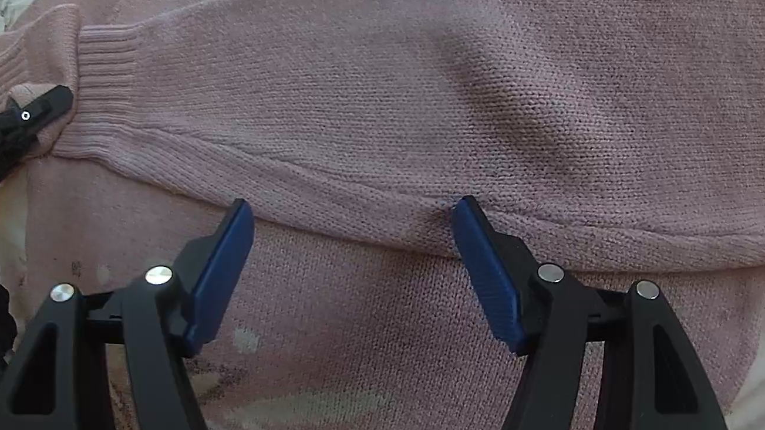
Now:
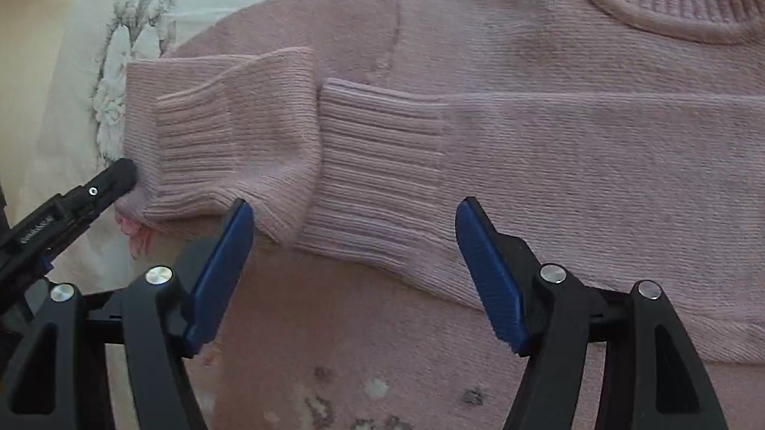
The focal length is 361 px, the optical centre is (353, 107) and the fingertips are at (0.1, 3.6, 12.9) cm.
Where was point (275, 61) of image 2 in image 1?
[51, 15]
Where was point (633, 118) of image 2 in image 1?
[266, 0]
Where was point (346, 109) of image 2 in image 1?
[90, 45]
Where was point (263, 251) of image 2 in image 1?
[36, 160]
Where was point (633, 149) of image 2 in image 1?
[264, 25]
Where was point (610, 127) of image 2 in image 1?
[246, 12]
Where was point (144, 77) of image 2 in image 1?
out of view
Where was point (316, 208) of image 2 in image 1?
[67, 120]
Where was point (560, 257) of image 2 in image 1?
[202, 127]
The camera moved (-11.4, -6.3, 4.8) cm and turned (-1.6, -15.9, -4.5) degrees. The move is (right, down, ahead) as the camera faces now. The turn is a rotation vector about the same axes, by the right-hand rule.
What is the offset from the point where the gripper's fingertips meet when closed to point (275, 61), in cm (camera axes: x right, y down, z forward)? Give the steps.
Match in image 1: (51, 15)
Lens distortion: too large to triangulate
Depth by eye ≈ 18.6 cm
Right of the camera = (x − centre x) × depth ÷ focal length = (275 − 353) × 18.6 ÷ 361 = -4.0 cm
Down from the camera = (y − centre y) × depth ÷ focal length = (61 − 107) × 18.6 ÷ 361 = -2.4 cm
Offset = (right, down, depth) − fingertips = (-4.0, -2.4, 18.6) − (0.1, 3.6, 12.9) = (-4.1, -6.0, 5.7) cm
Is that point where the fingertips would close? no
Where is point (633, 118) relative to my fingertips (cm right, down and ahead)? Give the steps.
Match in image 1: (266, 0)
Lens distortion: too large to triangulate
Depth by eye ≈ 12.5 cm
Right of the camera ≈ 12.5 cm
Down from the camera ≈ 0.5 cm
Offset = (right, down, depth) − fingertips = (12.5, 0.5, 12.5) − (0.1, 3.6, 12.9) = (12.4, -3.1, -0.4) cm
Is that point where the fingertips would close? no
